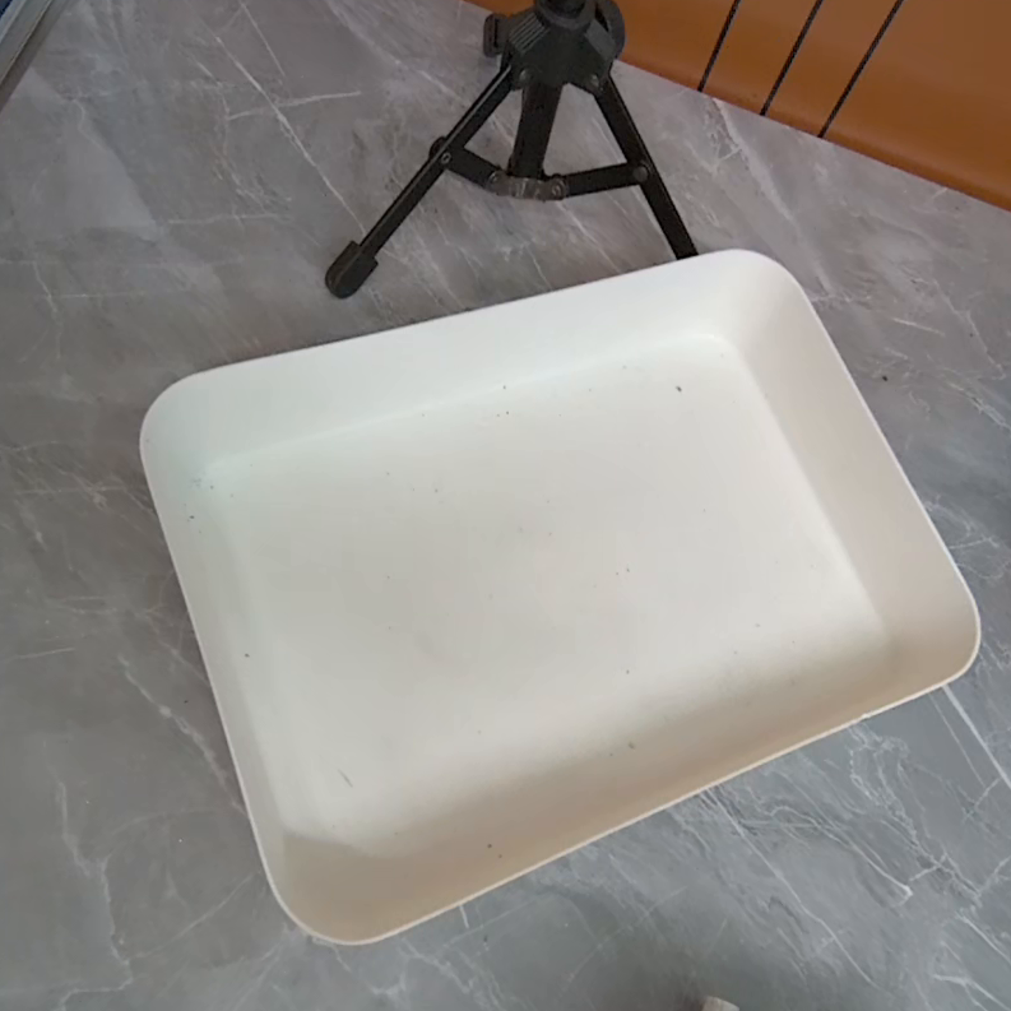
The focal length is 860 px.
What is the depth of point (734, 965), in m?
0.30
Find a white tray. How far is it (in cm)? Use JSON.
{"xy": [556, 551], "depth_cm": 33.9}
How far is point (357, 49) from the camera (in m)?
0.41
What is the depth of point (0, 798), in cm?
27.5
